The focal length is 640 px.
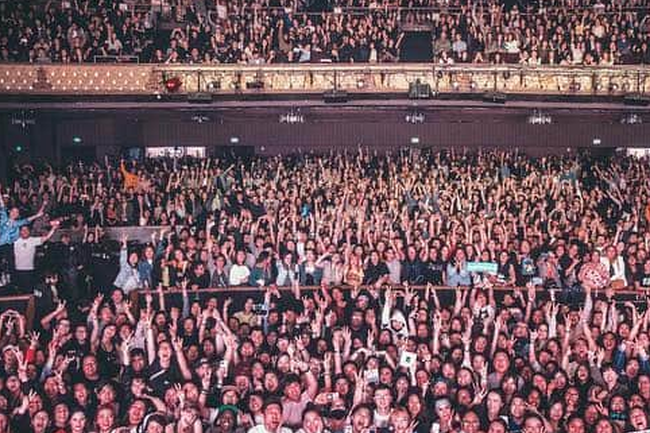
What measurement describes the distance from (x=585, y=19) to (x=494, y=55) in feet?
10.1

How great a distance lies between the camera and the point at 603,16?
16.0m

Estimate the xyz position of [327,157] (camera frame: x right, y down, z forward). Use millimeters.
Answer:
(182, -1733, 18999)

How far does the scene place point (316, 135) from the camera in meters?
20.3

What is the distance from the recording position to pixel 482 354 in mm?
7715

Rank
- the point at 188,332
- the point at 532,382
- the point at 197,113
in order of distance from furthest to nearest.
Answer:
the point at 197,113
the point at 188,332
the point at 532,382

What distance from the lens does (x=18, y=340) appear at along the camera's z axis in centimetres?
916

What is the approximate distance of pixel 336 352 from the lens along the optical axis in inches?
307

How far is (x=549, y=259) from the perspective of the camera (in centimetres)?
969

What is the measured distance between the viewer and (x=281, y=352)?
802 centimetres

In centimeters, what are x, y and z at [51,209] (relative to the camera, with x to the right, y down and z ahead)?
(-588, -13, 1506)

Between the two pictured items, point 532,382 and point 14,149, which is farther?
point 14,149

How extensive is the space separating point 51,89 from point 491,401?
521 inches

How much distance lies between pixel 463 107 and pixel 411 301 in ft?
25.0

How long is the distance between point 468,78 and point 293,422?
34.8 ft

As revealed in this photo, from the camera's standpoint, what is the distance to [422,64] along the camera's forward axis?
15039 millimetres

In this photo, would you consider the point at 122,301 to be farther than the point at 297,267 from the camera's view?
No

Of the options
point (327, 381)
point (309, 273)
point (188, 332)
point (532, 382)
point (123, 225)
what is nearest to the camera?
point (532, 382)

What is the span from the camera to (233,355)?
25.6ft

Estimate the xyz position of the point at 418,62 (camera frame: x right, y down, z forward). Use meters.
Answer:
(2.33, -3.68, 15.20)

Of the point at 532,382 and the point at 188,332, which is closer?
the point at 532,382

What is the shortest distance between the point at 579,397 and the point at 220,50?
42.0 ft

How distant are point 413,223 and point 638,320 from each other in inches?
202
